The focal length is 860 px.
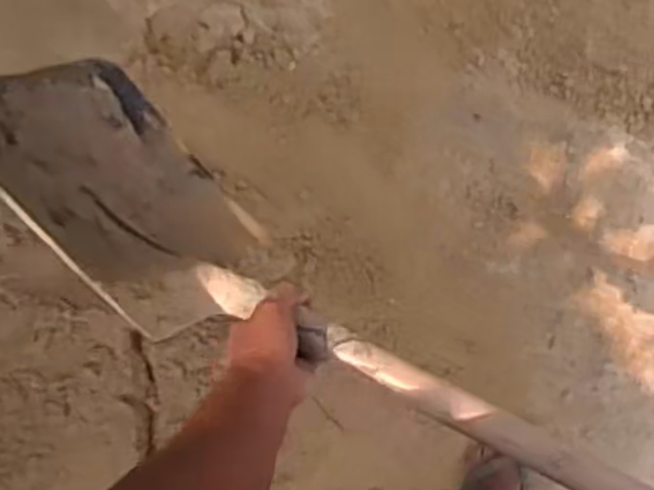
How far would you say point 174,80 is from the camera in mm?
1525

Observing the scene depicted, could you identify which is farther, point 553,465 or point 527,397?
point 527,397

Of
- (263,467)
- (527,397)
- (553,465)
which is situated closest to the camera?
(263,467)

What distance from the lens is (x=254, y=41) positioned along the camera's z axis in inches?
61.88

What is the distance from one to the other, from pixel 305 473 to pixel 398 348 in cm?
26.3

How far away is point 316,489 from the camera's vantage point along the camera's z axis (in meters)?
1.441

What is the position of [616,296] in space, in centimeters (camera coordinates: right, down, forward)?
(52.0, 8.9, 147.8)

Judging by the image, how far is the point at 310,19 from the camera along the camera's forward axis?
1596 millimetres

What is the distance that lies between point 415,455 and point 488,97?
2.129 feet

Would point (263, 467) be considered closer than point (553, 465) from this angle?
Yes

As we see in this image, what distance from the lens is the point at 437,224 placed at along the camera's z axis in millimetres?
1519

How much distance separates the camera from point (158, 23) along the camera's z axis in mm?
1539

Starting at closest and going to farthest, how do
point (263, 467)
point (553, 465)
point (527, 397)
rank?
point (263, 467) < point (553, 465) < point (527, 397)

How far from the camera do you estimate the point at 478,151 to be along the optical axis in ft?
5.050

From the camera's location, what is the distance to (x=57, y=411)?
4.699 ft

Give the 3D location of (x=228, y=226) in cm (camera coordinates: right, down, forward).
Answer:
(-9.6, -1.7, 91.9)

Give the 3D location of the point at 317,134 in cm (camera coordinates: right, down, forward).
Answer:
(-0.9, -18.9, 155.8)

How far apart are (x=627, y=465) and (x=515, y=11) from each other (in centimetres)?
83.2

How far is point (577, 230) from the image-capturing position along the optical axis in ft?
4.952

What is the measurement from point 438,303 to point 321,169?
1.021 feet

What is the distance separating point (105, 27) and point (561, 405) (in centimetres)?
97.8

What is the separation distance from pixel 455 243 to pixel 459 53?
343 millimetres
